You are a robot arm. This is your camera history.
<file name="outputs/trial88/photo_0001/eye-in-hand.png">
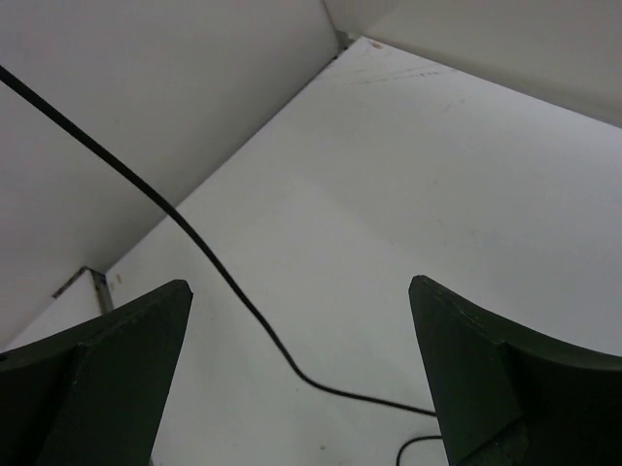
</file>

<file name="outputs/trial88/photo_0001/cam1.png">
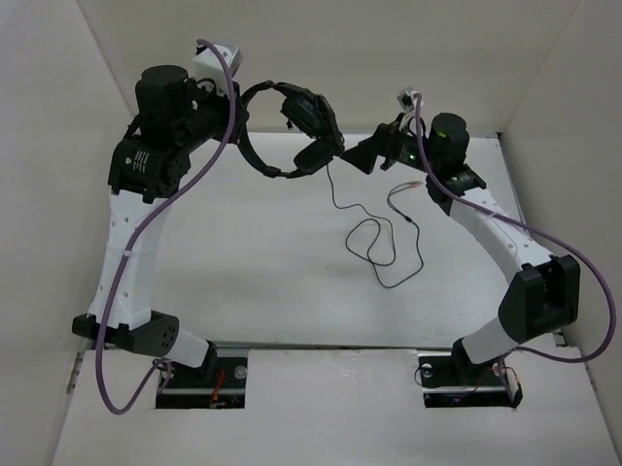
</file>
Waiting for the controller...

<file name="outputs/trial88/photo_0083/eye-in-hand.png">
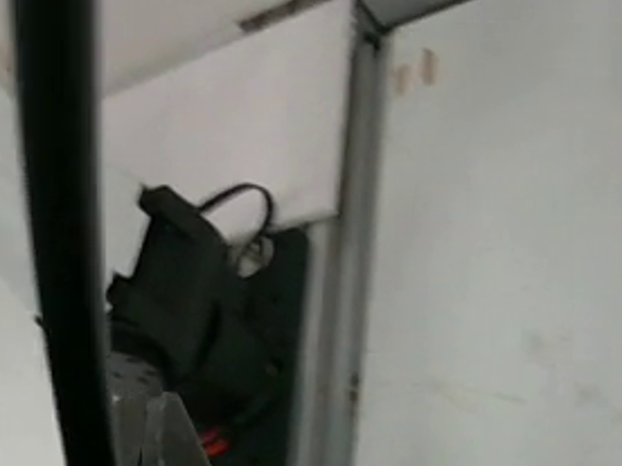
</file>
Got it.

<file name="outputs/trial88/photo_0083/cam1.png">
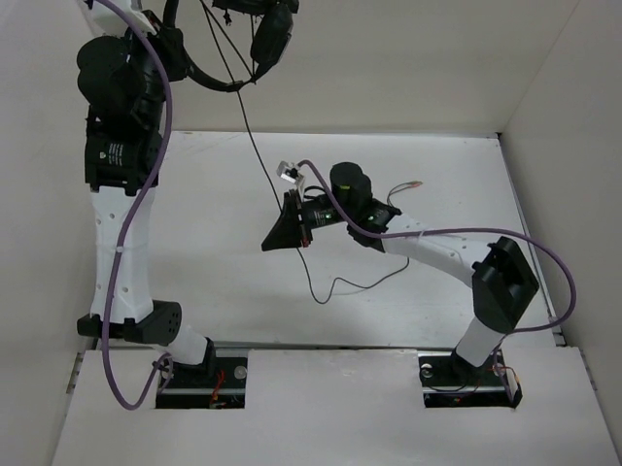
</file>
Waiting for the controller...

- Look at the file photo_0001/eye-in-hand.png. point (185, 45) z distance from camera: 0.69 m
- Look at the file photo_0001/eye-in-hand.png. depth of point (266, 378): 0.48 m
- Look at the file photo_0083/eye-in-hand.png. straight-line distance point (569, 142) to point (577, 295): 0.09 m
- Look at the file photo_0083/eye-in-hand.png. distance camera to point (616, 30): 0.50 m
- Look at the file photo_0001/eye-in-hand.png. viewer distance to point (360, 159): 0.59 m
